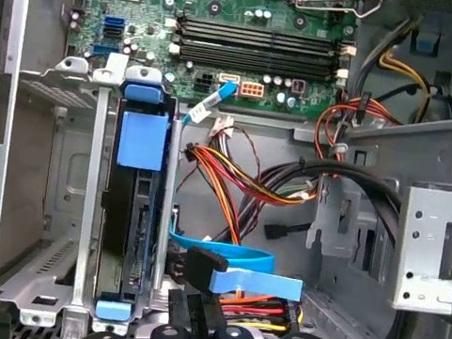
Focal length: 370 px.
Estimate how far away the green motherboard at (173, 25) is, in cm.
31.9
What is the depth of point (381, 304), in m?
0.245
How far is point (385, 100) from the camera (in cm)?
33.8
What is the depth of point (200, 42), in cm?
31.9
